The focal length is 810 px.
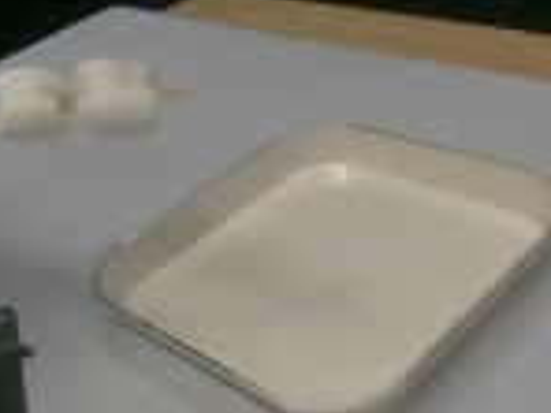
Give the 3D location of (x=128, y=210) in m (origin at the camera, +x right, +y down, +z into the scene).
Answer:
(-0.071, 0.003, 0.405)

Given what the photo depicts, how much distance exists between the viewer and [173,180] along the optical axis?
422 mm

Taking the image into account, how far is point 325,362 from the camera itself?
28.0cm

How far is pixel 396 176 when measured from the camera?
373 mm

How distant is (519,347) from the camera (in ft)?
0.88

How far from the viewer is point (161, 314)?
1.067 feet

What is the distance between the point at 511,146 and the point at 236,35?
0.849 ft

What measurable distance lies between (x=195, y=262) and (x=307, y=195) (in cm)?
6.3

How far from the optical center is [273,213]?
0.37m

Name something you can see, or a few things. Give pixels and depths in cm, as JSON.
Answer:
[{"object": "empty white tray", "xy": [344, 247], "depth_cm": 33.8}]

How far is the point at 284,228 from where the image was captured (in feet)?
1.18

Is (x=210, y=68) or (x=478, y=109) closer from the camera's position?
(x=478, y=109)

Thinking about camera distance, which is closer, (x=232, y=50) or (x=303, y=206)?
(x=303, y=206)

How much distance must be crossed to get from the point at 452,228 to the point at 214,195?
10.8cm

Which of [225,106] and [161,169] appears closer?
[161,169]

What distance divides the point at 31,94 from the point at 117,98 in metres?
0.03

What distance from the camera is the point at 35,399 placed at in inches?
11.83

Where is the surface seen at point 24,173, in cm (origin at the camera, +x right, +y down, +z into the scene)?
(-13.8, -1.7, 46.3)
